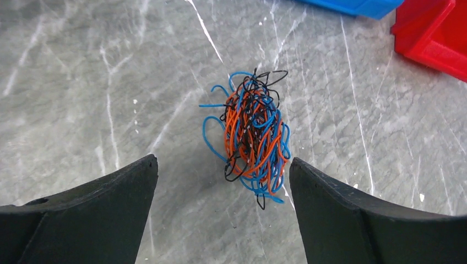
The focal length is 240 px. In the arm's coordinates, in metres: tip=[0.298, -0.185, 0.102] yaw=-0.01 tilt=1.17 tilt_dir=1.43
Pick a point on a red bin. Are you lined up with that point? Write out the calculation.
Red bin: pixel (428, 30)
Spot straight below the gripper: (200, 173)
Error right in the image ≈ 0.267 m
Error up in the image ≈ 0.181 m
Image right, in the arm's axes = (cos(yaw), sin(yaw)) = (cos(-0.01), sin(-0.01)) = (1.000, -0.010)
Image up, in the arm's axes = (-sin(yaw), cos(yaw)) = (0.010, 1.000)
Move = error right × image right + error up × image up = 0.267 × (1.000, -0.010) + 0.181 × (0.010, 1.000) = (0.269, 0.178) m
New position = tip + move = (0.298, -0.185) + (0.269, 0.178) = (0.567, -0.007) m
Distance to move = √(0.269² + 0.178²) = 0.323 m
Lined up (within 0.02 m)? 0.323 ≥ 0.02, so no
